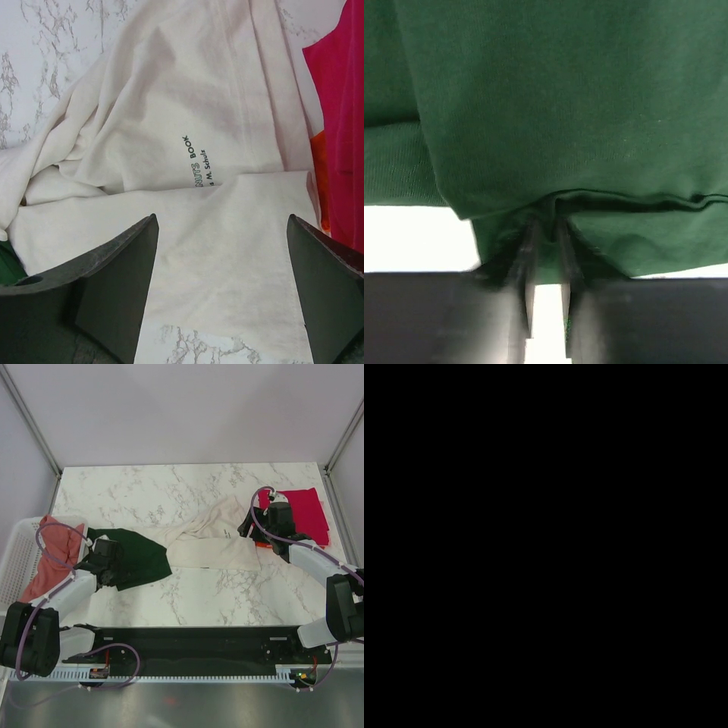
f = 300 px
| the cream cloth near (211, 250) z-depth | 25 centimetres |
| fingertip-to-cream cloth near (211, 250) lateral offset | 1 centimetre to the left |
